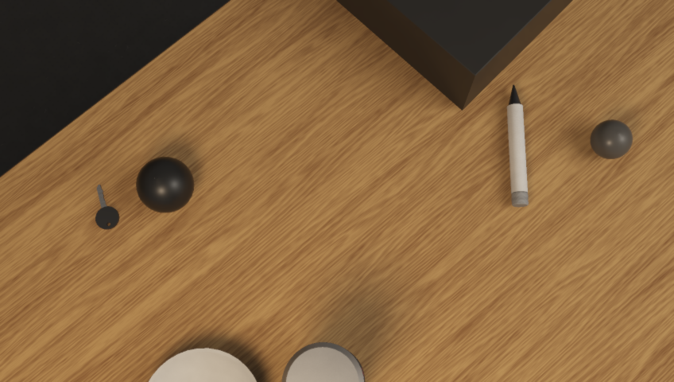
Report the point-to-point distance between the marker @ <517, 151> and the key @ <106, 212>.
Options: 66 inches | 33 inches | 17 inches | 132 inches
17 inches
What's the depth of the marker @ <517, 151> in this frame?
Options: 27 inches | 18 inches
27 inches
How far is the key @ <106, 212> from where the picture was taken?
Options: 105 inches | 207 inches | 54 inches | 27 inches
27 inches
For the log: distance between the ball @ <611, 139> and the point at <346, 277>?
Options: 12 inches | 18 inches
12 inches
How far off is the point at <437, 56> from whoever took this picture?
Options: 47 inches | 26 inches | 86 inches | 14 inches
26 inches
Between the point at <267, 281> and the point at <437, 56>, how far is it?
Options: 11 inches | 6 inches
11 inches
